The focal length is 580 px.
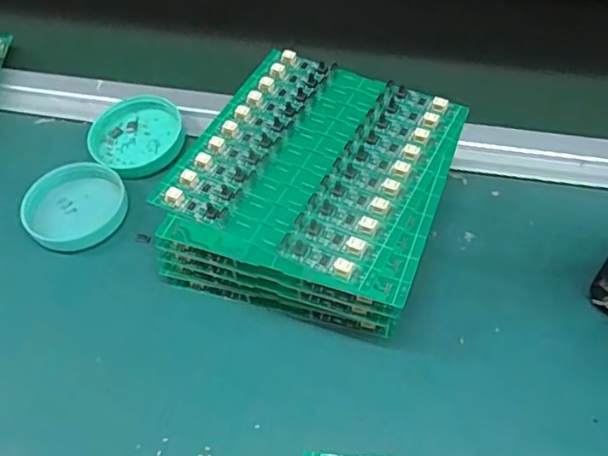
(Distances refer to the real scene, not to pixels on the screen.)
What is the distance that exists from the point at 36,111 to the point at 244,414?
30.0cm

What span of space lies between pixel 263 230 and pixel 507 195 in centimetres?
17.1

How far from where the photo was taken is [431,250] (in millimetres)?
348

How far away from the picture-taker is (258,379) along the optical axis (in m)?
0.31

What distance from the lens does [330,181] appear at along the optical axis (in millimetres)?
314

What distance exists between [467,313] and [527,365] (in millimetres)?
41

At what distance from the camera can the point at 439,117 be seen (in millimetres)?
336

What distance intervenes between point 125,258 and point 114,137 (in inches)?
4.14

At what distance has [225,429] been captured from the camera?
297 mm

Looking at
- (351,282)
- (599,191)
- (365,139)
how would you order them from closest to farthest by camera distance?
(351,282)
(365,139)
(599,191)

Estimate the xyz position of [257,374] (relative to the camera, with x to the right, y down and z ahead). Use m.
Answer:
(-0.025, 0.079, 0.313)

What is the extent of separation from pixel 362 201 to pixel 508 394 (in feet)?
0.42

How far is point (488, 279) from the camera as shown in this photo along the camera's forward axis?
337 mm

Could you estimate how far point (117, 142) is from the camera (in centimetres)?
42.0

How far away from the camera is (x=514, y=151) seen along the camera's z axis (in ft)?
1.31

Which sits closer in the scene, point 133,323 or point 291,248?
point 291,248

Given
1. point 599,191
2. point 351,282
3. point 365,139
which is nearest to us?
point 351,282

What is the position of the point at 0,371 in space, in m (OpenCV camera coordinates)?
(-0.169, 0.080, 0.326)

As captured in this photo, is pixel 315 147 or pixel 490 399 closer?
pixel 490 399

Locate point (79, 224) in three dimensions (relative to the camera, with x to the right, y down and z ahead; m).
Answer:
(-0.147, -0.003, 0.382)

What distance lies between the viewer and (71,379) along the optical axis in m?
0.32

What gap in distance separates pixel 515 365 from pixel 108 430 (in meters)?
0.21

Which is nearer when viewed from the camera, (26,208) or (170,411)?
(170,411)
